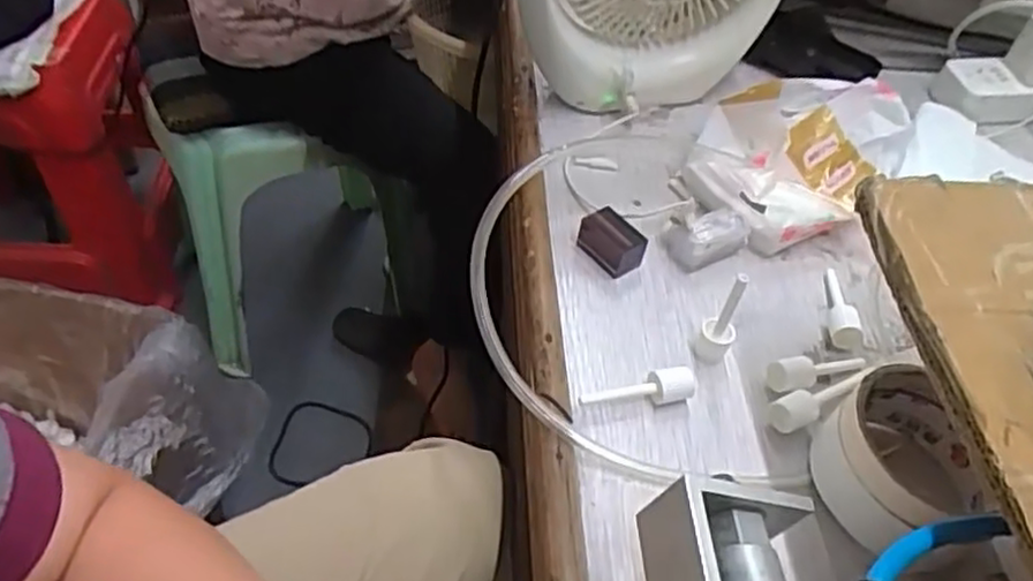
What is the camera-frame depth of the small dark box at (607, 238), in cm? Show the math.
Opposite edges: (585, 216), (639, 266)
Actual size parallel to the image plane ≈ 4.8 cm
Apparent size = √((639 - 585)² + (266 - 216)²) = 74 px
Focal length ≈ 780 px
Depth = focal length · actual size / apparent size = 780 · 4.8 / 74 = 50.6 cm
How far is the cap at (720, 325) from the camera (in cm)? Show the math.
Opposite edges: (749, 277), (698, 358)
Actual size parallel to the image plane ≈ 5.4 cm
Apparent size = √((749 - 698)² + (358 - 277)²) = 96 px
Depth = focal length · actual size / apparent size = 780 · 5.4 / 96 = 43.9 cm
